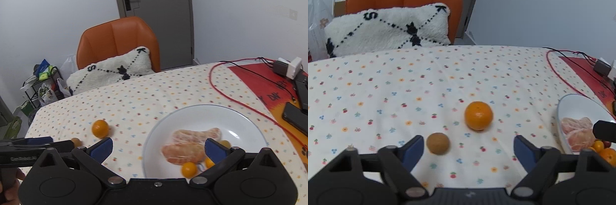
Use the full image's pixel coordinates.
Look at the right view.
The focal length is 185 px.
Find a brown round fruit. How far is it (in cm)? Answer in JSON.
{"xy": [437, 143], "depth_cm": 20.1}
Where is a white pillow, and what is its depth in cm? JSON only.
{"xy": [388, 28], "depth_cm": 54.9}
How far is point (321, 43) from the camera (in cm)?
104.4
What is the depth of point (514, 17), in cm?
134.0
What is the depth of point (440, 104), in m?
0.270
